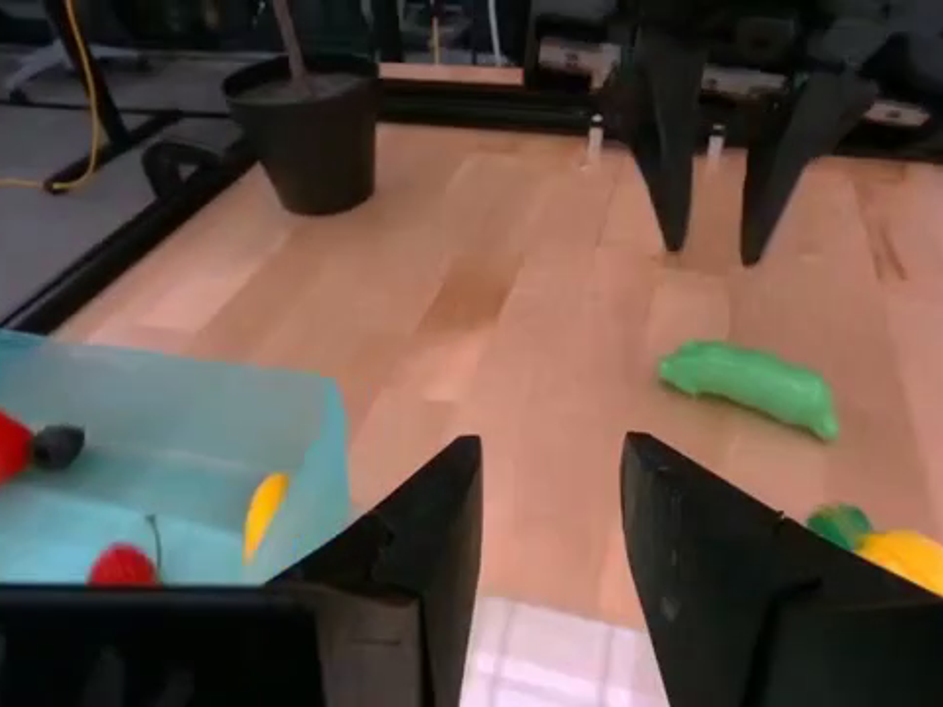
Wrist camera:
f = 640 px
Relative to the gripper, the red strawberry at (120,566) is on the left.
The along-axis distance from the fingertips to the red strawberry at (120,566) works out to 11.5cm.
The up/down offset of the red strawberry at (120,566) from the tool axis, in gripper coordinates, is 11.1cm down.
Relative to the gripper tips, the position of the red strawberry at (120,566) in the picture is lower.
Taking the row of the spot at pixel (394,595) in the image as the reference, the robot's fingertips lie above it.
